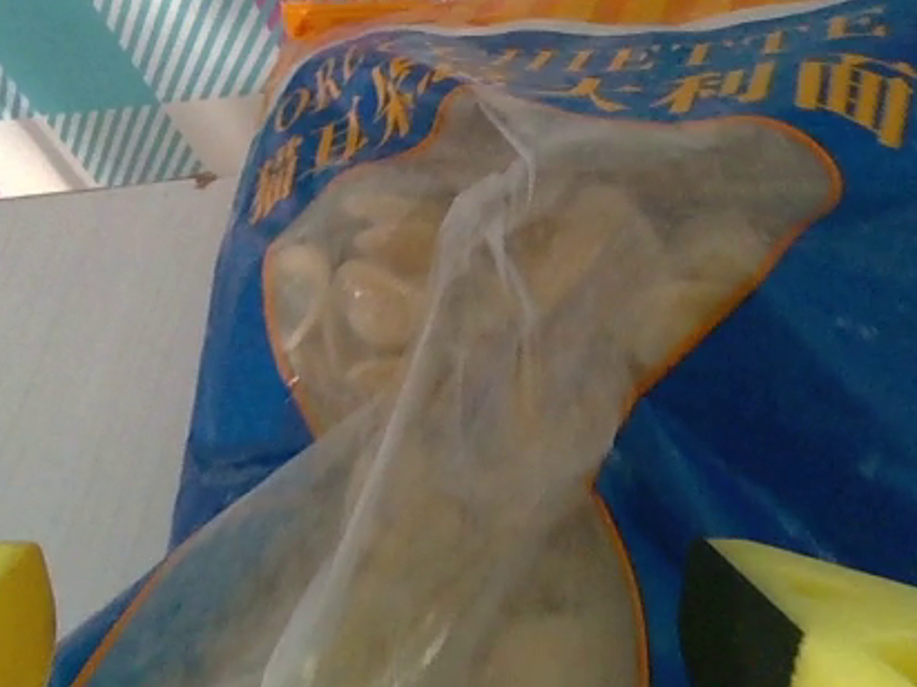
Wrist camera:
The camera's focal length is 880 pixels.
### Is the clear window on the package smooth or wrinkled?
The clear window is wrinkled, with creases running down it.

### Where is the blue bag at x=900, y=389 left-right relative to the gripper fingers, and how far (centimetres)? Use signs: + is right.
+7.3

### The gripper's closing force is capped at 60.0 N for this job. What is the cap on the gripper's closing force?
The closing force is capped at 60.0 N.

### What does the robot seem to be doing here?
Reaching for a food package

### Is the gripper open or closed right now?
Open

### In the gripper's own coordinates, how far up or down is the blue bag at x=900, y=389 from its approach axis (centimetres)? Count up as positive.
+0.4

